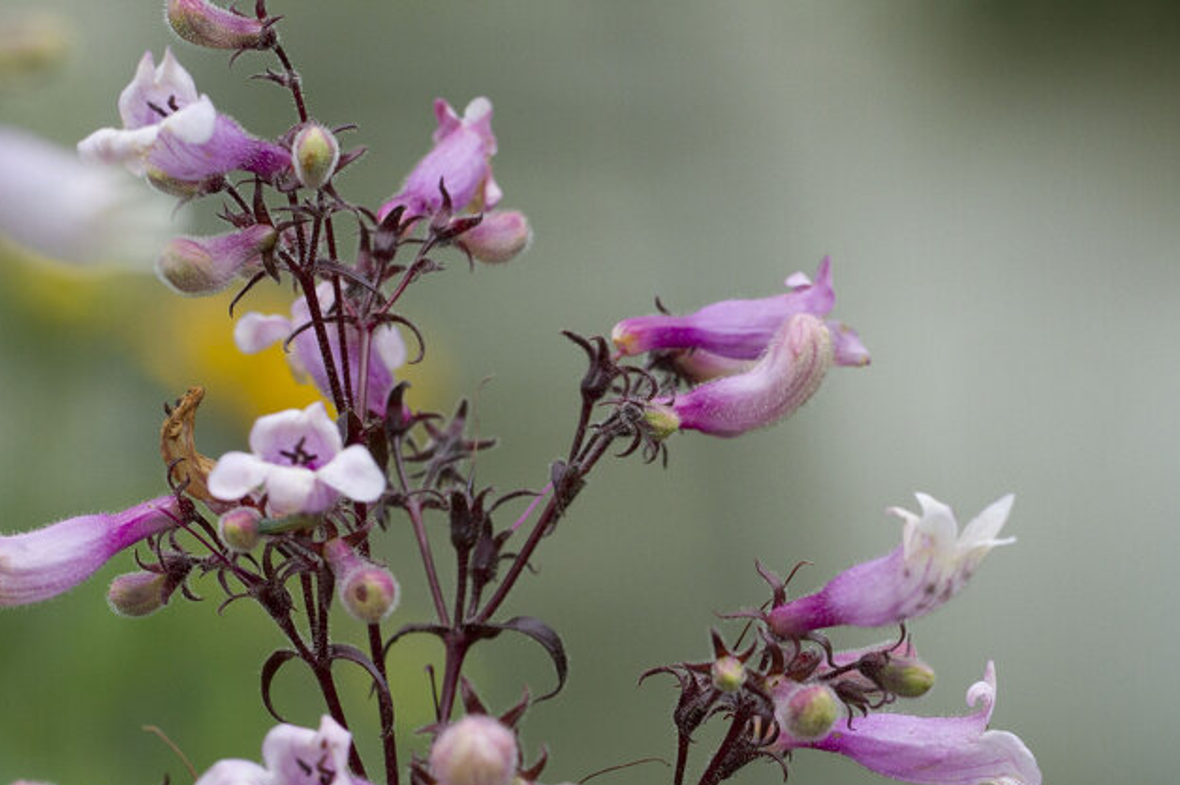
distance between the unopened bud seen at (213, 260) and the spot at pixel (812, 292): 0.062 m.
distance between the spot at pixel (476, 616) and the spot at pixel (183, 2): 0.068 m.
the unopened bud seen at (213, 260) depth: 0.285 m.
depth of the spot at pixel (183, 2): 0.289 m.
